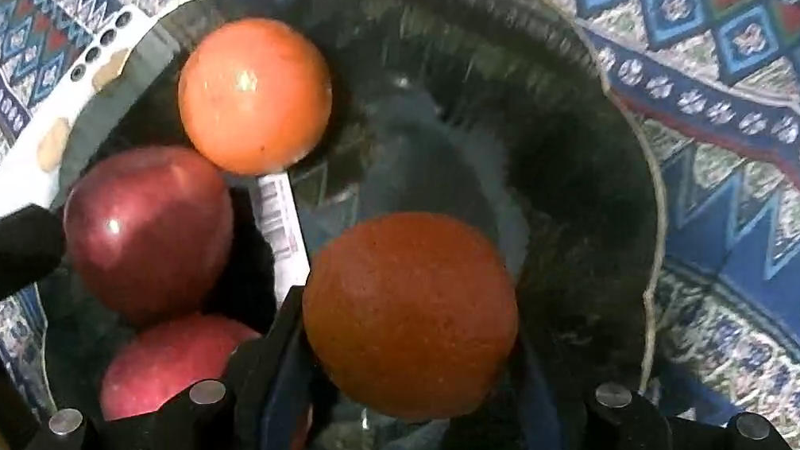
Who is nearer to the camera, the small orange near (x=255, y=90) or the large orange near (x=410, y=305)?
The large orange

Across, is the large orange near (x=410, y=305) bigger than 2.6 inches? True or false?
False

